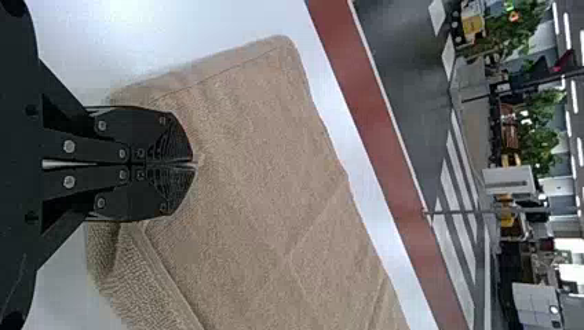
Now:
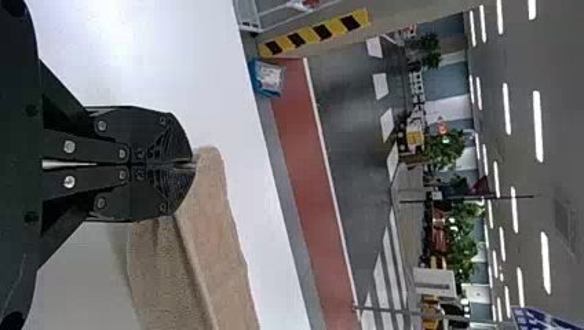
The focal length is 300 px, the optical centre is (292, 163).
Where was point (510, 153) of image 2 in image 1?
out of view
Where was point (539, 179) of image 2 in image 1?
out of view
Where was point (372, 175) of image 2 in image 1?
[426, 77]
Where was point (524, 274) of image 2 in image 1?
out of view
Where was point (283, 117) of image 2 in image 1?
[316, 20]
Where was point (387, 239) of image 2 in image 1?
[452, 145]
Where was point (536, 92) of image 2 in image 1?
out of view
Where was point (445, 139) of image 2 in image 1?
[513, 16]
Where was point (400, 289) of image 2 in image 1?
[470, 192]
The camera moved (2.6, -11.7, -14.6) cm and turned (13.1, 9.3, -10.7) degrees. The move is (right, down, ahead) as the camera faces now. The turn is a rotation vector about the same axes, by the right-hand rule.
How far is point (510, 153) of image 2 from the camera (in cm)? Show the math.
Match in image 1: out of view, so can't triangulate
Depth by eye ≈ 743.9 cm
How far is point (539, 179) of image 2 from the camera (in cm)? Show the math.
Match in image 1: out of view, so can't triangulate
Depth by eye ≈ 546.3 cm
